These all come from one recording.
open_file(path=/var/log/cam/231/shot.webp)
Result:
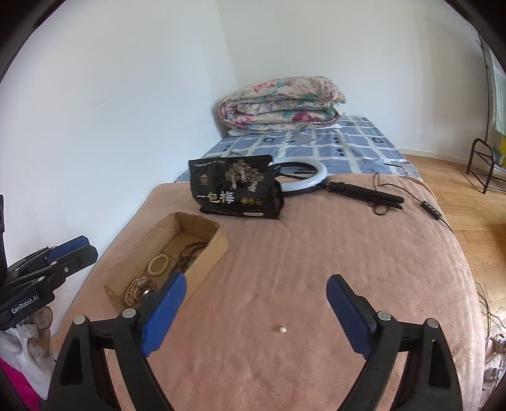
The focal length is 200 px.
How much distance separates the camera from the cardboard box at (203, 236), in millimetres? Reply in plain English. Seen from the camera, the cardboard box at (203, 236) lies at a depth of 437 mm.
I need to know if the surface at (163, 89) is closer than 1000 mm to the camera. yes
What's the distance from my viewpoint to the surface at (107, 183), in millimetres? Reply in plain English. The z-distance from the camera to the surface at (107, 183) is 508 mm.
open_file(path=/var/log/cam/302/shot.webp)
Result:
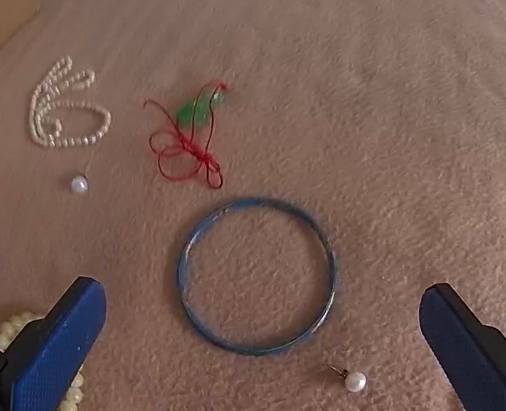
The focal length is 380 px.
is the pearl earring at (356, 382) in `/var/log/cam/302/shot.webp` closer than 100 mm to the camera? no
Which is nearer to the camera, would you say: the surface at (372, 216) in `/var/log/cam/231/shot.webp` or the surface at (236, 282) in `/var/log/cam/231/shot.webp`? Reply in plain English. Looking at the surface at (372, 216) in `/var/log/cam/231/shot.webp` and the surface at (236, 282) in `/var/log/cam/231/shot.webp`, what sits nearer the lens is the surface at (236, 282) in `/var/log/cam/231/shot.webp`.
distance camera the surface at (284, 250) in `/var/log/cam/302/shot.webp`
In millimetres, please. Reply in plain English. The distance from the camera to the surface at (284, 250) in `/var/log/cam/302/shot.webp` is 167 mm.
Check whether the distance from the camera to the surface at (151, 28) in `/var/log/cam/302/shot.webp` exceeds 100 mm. yes
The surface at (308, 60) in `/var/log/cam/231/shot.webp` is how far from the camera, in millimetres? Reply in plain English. Judging by eye, the surface at (308, 60) in `/var/log/cam/231/shot.webp` is 1064 mm from the camera.
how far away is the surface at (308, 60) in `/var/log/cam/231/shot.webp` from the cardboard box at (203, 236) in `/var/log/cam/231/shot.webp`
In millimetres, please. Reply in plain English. In the real scene, the cardboard box at (203, 236) in `/var/log/cam/231/shot.webp` and the surface at (308, 60) in `/var/log/cam/231/shot.webp` are separated by 1476 mm, point to point.
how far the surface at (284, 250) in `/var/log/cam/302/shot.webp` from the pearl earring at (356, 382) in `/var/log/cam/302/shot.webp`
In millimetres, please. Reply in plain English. The 3D distance between the surface at (284, 250) in `/var/log/cam/302/shot.webp` and the pearl earring at (356, 382) in `/var/log/cam/302/shot.webp` comes to 65 mm.
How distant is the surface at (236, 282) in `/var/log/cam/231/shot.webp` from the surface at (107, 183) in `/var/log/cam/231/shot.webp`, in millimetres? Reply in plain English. The direct distance between the surface at (107, 183) in `/var/log/cam/231/shot.webp` and the surface at (236, 282) in `/var/log/cam/231/shot.webp` works out to 534 mm.
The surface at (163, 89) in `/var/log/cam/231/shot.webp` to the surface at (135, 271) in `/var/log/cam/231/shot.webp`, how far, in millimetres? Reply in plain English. The distance from the surface at (163, 89) in `/var/log/cam/231/shot.webp` to the surface at (135, 271) in `/var/log/cam/231/shot.webp` is 764 mm.
